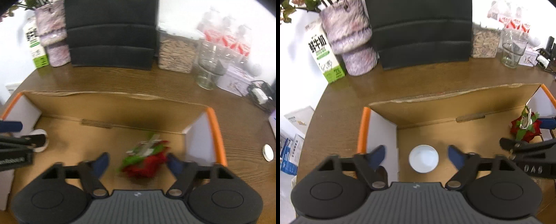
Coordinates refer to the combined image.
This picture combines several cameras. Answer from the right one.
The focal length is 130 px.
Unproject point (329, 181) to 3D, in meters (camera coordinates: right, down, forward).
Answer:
(-0.048, 0.036, 0.051)

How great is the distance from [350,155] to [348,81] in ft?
0.82

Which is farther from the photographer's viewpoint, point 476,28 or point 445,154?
point 476,28

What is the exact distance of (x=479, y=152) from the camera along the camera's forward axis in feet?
0.60

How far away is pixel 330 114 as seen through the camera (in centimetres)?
28.0

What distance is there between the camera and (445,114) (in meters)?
0.21

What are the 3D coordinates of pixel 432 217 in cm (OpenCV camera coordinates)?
(0.6, 3.9, 3.8)

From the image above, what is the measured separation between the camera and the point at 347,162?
0.271 ft

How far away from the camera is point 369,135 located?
0.15m

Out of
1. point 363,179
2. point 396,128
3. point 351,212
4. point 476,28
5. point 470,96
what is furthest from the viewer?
point 476,28

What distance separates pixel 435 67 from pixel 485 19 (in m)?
0.24

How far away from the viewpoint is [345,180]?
0.182 feet

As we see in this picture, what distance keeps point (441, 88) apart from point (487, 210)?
0.870 feet

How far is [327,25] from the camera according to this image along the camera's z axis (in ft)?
0.68

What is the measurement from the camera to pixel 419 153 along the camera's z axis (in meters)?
0.18

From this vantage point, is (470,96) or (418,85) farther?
(418,85)

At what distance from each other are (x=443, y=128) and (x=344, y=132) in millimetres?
200

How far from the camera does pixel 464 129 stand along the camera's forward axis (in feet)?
0.68

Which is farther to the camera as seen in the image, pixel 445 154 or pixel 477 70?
pixel 477 70

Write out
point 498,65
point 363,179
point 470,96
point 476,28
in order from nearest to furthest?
point 363,179
point 470,96
point 476,28
point 498,65

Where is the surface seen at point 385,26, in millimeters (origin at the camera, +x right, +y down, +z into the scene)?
(-76, -216, 254)

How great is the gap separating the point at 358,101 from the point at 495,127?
0.30 m

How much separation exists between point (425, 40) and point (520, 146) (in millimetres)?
307
